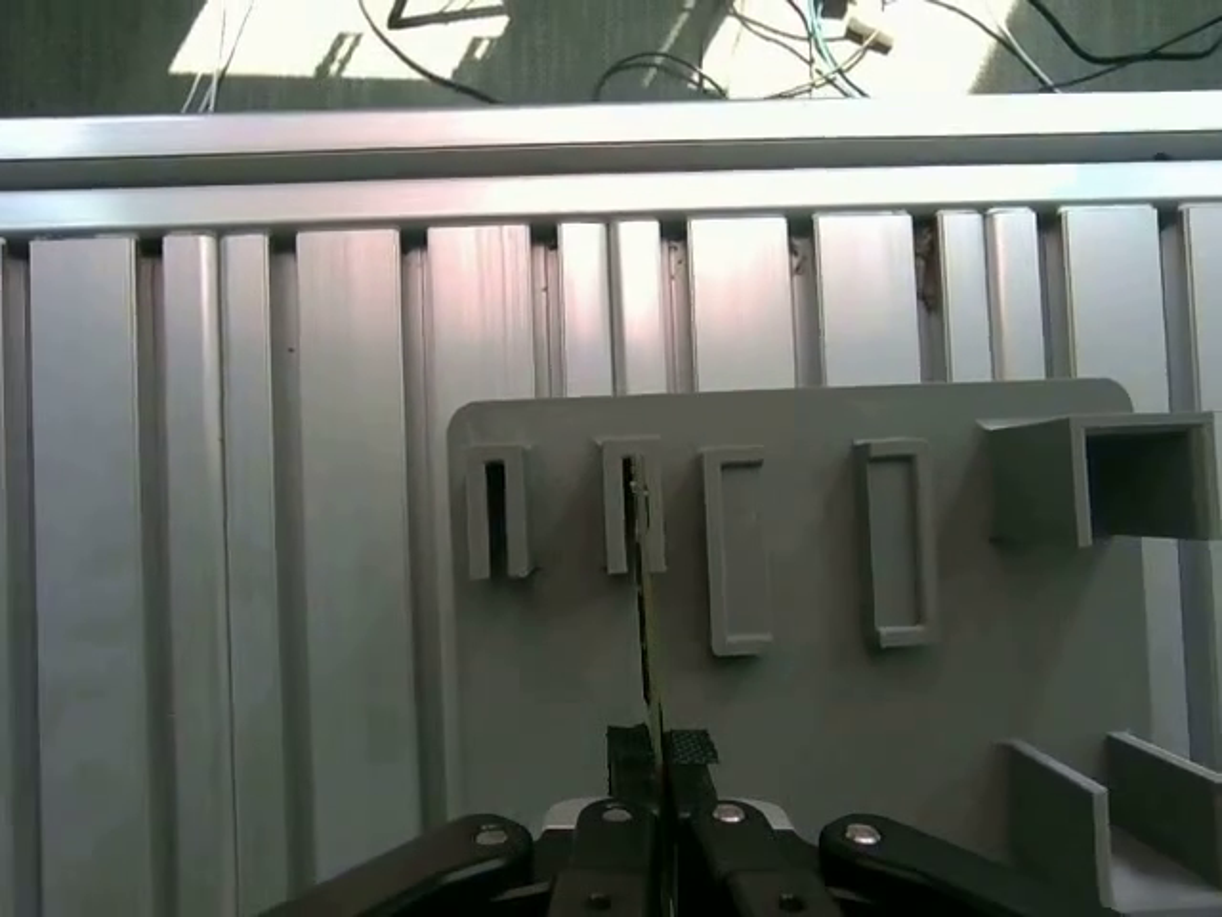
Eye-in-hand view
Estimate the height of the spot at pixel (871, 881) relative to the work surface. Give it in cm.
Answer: Relative to the work surface, the height of the spot at pixel (871, 881) is 12.9 centimetres.
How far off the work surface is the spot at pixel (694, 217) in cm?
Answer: The spot at pixel (694, 217) is 0.0 centimetres above the work surface.
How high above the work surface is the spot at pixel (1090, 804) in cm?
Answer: The spot at pixel (1090, 804) is 4.5 centimetres above the work surface.
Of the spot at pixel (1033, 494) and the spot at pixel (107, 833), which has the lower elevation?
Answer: The one that's lower is the spot at pixel (107, 833).
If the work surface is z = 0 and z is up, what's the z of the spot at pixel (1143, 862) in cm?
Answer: The spot at pixel (1143, 862) is 2.8 centimetres above the work surface.
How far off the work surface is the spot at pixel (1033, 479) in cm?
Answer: Relative to the work surface, the height of the spot at pixel (1033, 479) is 2.9 centimetres.
